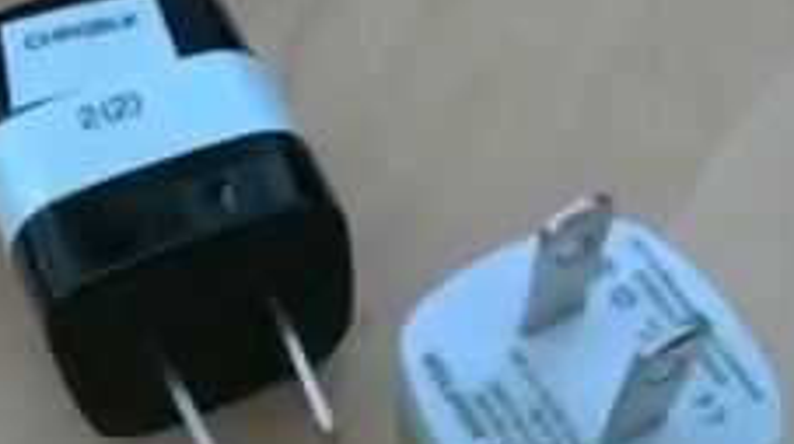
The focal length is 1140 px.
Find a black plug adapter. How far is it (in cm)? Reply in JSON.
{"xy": [173, 222], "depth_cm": 11.0}
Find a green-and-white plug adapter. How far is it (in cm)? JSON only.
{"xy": [592, 396], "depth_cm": 9.6}
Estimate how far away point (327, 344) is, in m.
0.131
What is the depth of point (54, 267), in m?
0.108
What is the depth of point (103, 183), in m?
0.111
